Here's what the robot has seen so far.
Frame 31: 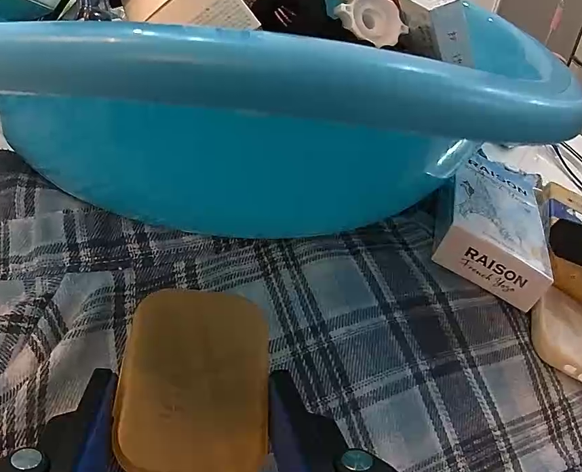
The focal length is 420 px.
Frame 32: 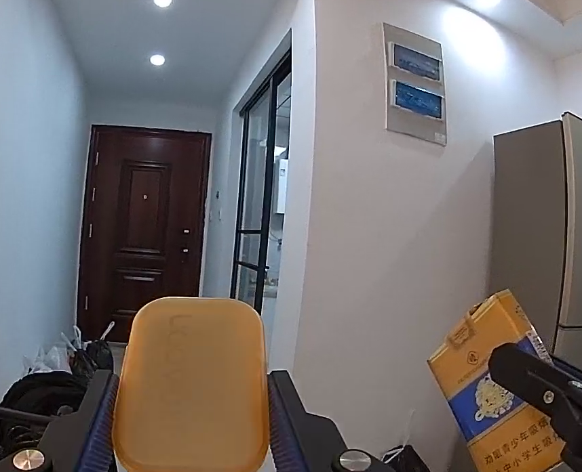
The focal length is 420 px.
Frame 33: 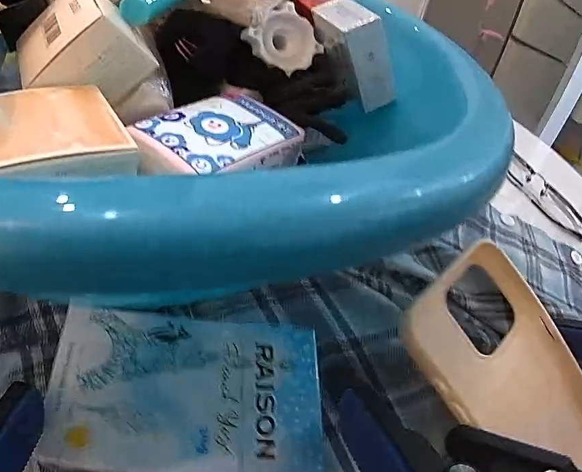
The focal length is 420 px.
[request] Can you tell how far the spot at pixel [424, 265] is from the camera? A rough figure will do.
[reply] about 21 centimeters
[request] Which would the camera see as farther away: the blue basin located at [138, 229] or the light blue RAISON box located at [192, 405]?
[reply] the light blue RAISON box
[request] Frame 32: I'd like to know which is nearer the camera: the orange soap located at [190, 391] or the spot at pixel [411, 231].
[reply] the orange soap located at [190, 391]
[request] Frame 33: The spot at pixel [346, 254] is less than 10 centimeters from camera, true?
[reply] yes
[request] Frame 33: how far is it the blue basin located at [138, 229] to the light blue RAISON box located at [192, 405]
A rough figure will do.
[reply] about 8 centimeters
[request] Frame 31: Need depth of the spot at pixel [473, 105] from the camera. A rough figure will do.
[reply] about 7 centimeters
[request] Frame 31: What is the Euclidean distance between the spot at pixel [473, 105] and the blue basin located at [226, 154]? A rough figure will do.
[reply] about 6 centimeters
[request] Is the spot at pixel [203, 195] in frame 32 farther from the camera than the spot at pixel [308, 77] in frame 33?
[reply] yes
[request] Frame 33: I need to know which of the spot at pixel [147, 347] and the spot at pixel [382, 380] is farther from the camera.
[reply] the spot at pixel [382, 380]
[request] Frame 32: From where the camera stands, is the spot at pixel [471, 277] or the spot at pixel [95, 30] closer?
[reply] the spot at pixel [471, 277]
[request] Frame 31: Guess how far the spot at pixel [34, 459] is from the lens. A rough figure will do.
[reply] about 6 centimeters
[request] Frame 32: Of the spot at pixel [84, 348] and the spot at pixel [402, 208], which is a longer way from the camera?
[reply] the spot at pixel [84, 348]
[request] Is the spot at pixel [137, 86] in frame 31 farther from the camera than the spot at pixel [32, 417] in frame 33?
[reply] no
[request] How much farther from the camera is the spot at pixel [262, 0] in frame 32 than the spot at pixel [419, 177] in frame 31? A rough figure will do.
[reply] 184 centimeters
